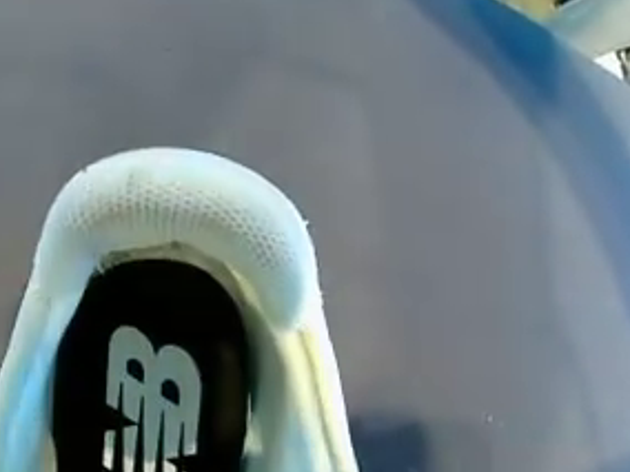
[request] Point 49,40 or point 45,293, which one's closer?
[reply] point 45,293
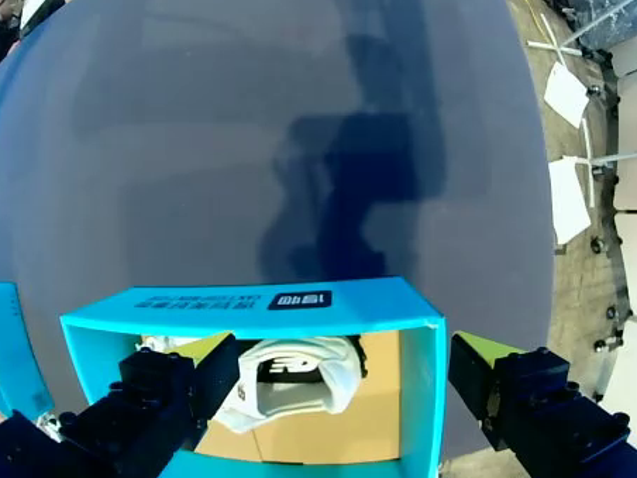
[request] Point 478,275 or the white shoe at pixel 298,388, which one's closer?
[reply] white shoe at pixel 298,388
